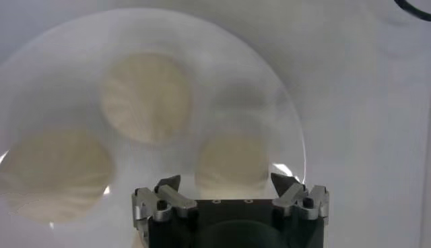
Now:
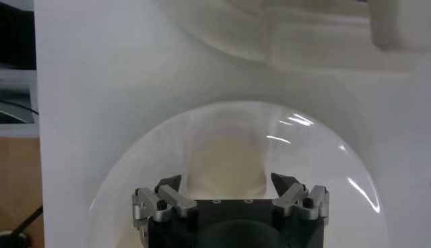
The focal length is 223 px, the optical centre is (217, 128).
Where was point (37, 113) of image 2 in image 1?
out of view
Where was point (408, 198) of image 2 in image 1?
[328, 140]
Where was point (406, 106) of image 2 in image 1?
[330, 53]
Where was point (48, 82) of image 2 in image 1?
out of view
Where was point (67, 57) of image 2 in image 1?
out of view
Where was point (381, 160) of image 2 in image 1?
[307, 101]
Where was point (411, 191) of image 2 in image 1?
[332, 134]
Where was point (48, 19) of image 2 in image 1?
out of view
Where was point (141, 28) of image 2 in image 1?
out of view
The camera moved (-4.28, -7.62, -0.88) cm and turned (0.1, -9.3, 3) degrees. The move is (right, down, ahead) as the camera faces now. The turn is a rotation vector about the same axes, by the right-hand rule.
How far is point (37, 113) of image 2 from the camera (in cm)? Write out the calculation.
Match in image 1: out of view, so can't triangulate
Estimated depth: about 68.8 cm
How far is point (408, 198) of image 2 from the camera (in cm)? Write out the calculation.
Match in image 1: (328, 140)
Lens distortion: small
Without the rotation = (328, 140) rotated by (-0.1, 9.3, -3) degrees = (378, 134)
Parallax in y = 134 - 198 = -64 px
Pixels from centre = 134 - 128 = 6 px
Depth = (focal length * move down - pixels from centre * move ahead) / parallax = (223 * (-7.62) - 6 * (-0.88)) / (-64) = (-1699.26 - (-5.28)) / (-64) = -1693.98 / (-64) = 26.5 cm
